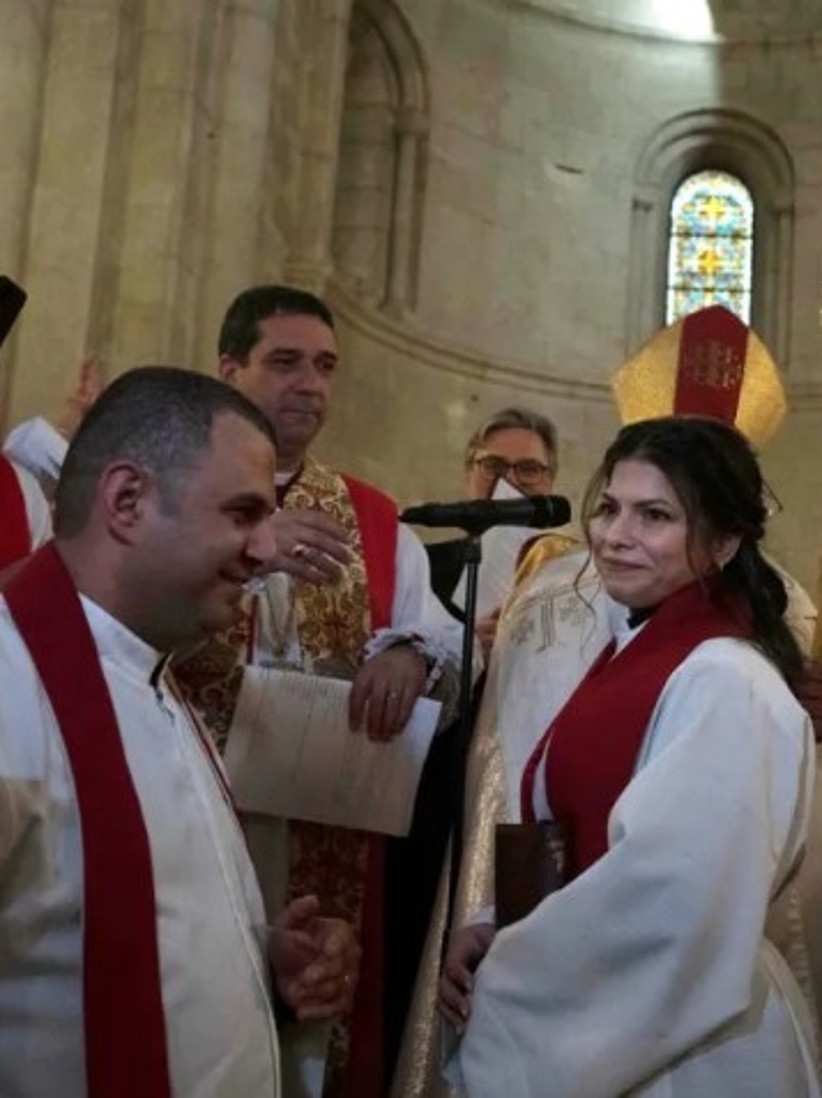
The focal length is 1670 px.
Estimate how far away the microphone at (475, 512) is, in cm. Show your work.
Edge pixels: (400, 521), (571, 510)
True size parallel to the image plane: about 34.9 cm
Size in the image = sqrt((571 - 400)^2 + (521 - 510)^2) = 171 px
Depth = focal length * true size / size in the image = 1670 * 34.9 / 171 = 340.8 cm
